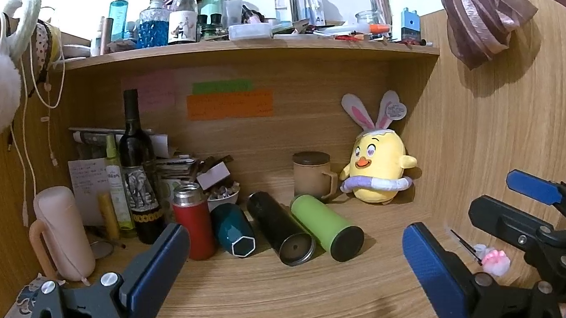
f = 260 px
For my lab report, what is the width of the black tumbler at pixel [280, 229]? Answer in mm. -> 57 millimetres
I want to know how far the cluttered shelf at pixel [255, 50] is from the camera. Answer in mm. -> 393 millimetres
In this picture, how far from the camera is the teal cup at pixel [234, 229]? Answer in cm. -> 40.8 centimetres
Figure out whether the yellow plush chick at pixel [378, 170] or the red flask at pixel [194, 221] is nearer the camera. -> the red flask
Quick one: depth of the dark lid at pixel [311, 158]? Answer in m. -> 0.608 metres
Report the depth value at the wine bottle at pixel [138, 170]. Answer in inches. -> 15.6 inches
